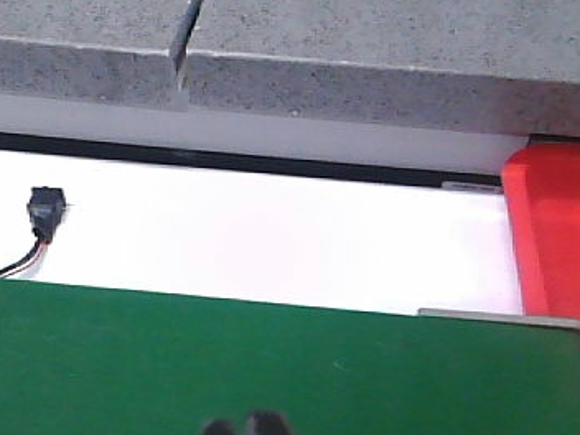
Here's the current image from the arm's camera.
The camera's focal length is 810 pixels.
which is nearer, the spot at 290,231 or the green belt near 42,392 The green belt near 42,392.
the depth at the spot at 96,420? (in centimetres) 33.1 cm.
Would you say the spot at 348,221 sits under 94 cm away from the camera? Yes.
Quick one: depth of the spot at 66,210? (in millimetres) 524 mm.
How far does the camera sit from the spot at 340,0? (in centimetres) 54.1 cm.
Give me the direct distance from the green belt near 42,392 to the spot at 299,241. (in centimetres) 21.5 cm.
